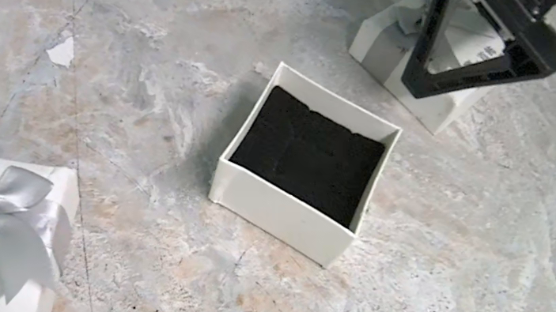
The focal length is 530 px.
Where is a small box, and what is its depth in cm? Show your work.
Location: (332, 171)
Opposite edges: (268, 231), (346, 100)
Span in pixels = sqrt((346 - 268)**2 + (231 - 100)**2) = 152 px
True span ~ 8.2 cm
Distance = focal length * true span / span in pixels = 530 * 8.2 / 152 = 28.6 cm
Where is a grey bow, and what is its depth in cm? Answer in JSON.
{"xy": [27, 223], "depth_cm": 21.2}
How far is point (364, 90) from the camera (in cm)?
33.0
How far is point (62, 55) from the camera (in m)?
0.306
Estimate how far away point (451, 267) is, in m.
0.283
